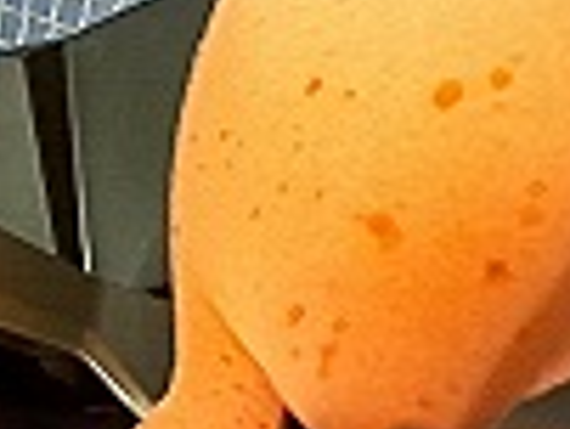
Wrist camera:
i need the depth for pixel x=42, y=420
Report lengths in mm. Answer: 179
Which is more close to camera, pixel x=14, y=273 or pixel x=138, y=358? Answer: pixel x=14, y=273
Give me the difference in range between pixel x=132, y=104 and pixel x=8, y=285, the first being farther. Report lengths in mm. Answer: 249
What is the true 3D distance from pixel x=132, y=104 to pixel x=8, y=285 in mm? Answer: 279
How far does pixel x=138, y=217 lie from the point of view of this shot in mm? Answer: 413
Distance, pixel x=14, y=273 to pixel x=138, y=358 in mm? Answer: 63
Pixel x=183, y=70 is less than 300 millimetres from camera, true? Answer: no
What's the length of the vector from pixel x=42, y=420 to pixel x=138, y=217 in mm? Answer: 248
